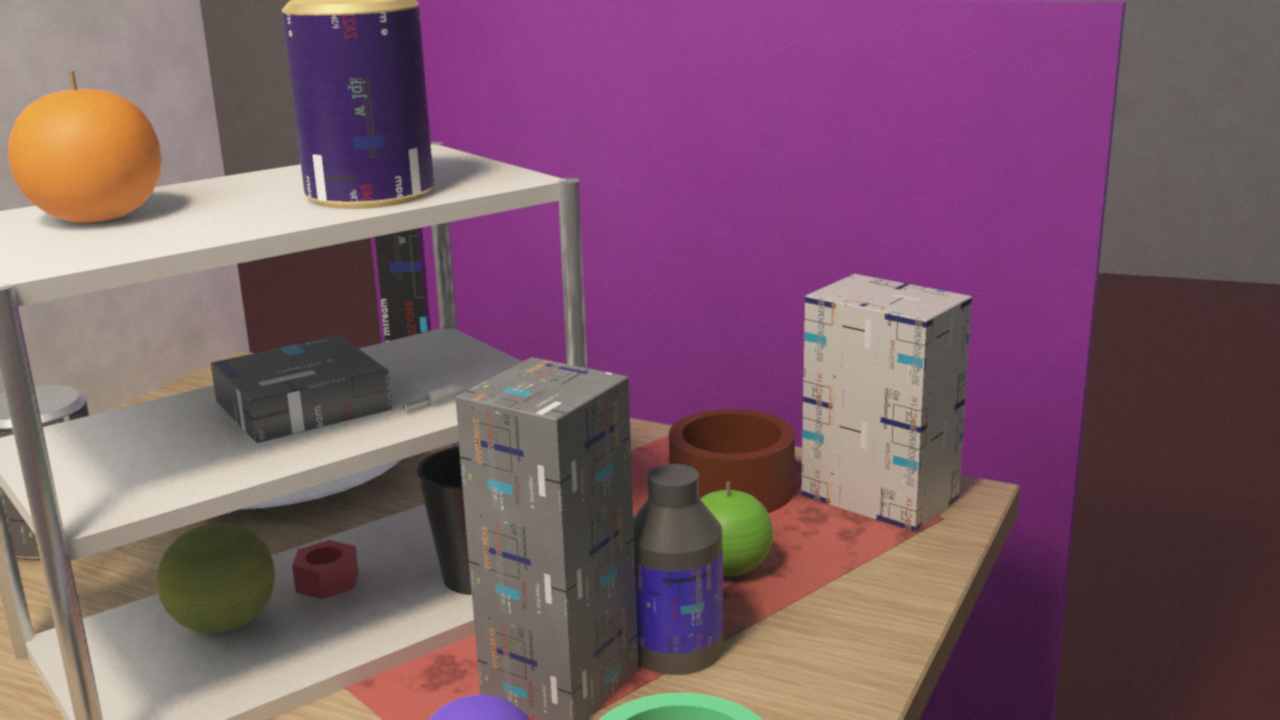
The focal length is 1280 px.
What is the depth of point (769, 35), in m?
1.23
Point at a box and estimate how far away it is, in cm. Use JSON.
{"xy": [300, 387], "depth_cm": 75.3}
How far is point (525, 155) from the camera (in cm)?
139.6
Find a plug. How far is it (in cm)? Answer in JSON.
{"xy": [436, 397], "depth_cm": 78.8}
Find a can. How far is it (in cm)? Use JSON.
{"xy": [359, 101], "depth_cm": 68.8}
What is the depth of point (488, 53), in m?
1.38
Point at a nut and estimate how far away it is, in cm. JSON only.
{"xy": [325, 569], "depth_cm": 83.4}
